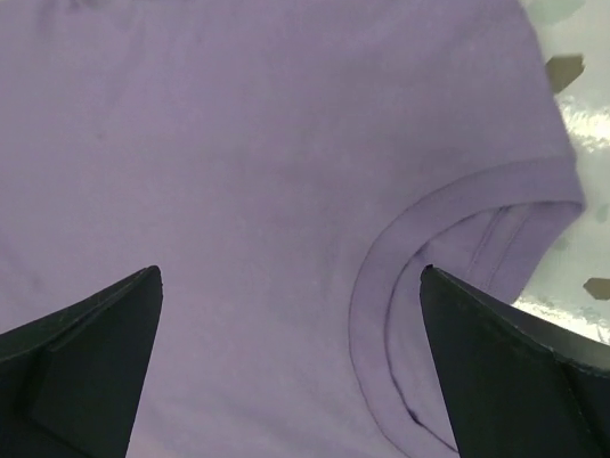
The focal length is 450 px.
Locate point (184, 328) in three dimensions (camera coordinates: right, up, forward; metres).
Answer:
(-0.080, -0.066, 0.297)

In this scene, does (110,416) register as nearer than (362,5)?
Yes

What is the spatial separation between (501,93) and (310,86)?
93mm

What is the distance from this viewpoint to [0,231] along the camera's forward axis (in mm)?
336

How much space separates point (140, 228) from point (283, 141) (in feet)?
0.379

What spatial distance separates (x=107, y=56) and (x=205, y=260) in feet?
0.462

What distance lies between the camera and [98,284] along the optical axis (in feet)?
1.031

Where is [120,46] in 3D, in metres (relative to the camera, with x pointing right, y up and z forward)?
(-0.113, 0.112, 0.268)

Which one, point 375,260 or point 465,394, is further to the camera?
point 375,260

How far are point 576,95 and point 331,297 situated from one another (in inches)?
6.16

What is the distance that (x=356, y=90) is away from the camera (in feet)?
0.753

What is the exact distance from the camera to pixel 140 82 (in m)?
0.269

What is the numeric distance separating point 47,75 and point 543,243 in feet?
1.033

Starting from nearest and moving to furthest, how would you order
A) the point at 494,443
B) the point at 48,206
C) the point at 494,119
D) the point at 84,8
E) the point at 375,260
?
the point at 494,443 < the point at 494,119 < the point at 375,260 < the point at 84,8 < the point at 48,206

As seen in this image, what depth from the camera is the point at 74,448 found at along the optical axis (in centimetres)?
9.0

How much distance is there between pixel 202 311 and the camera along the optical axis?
28.9 centimetres

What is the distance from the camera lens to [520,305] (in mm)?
227

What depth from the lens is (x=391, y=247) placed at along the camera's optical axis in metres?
0.241

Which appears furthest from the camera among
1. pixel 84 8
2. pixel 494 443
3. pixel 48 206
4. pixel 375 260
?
pixel 48 206

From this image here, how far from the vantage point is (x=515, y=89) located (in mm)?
206

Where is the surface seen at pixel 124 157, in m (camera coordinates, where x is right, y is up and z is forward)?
(-0.116, 0.046, 0.284)

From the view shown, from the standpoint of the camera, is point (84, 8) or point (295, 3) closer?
point (295, 3)
